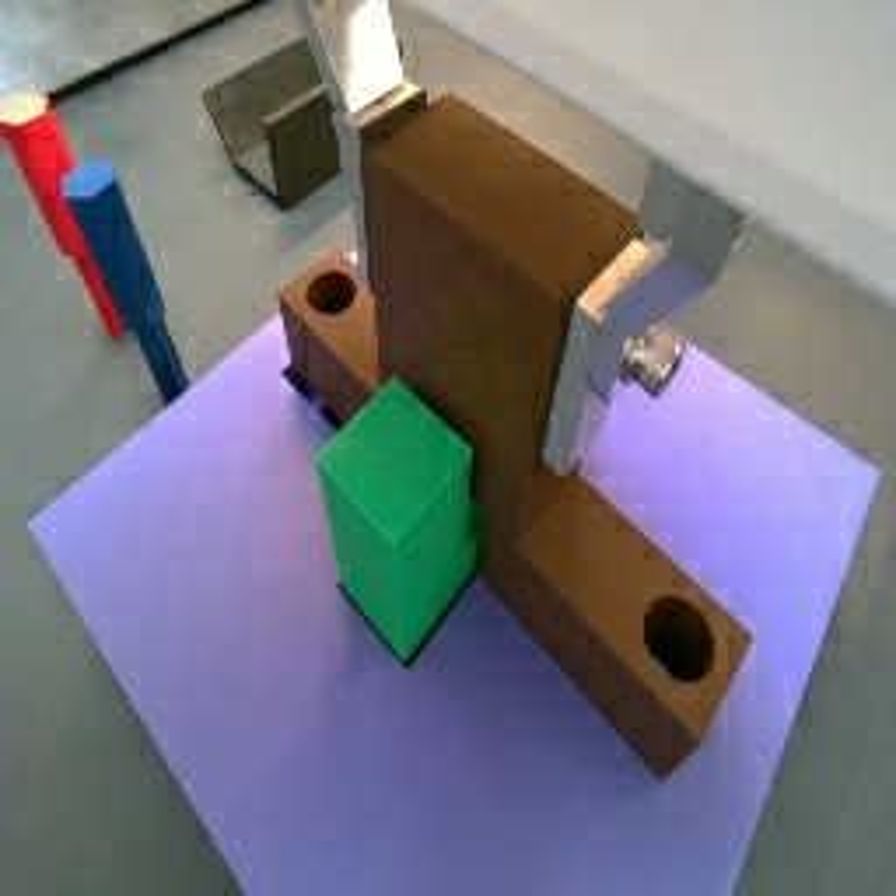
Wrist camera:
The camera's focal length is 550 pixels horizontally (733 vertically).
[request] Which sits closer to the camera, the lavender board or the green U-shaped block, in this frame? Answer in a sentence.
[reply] The lavender board and the green U-shaped block differ in depth, and the closer of them is the green U-shaped block.
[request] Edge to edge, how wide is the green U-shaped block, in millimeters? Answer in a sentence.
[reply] A gripper closing on the green U-shaped block needs an opening of about 61 millimeters.
